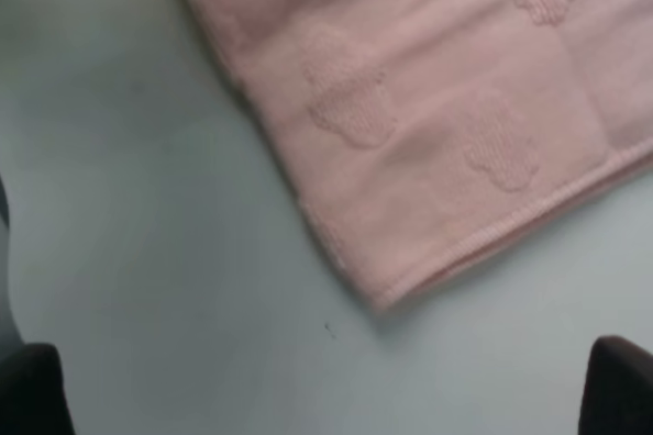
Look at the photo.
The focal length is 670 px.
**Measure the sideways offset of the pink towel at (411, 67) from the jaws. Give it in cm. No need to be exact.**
Right by 4 centimetres

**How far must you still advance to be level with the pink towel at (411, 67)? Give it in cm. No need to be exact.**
Approx. 15 centimetres

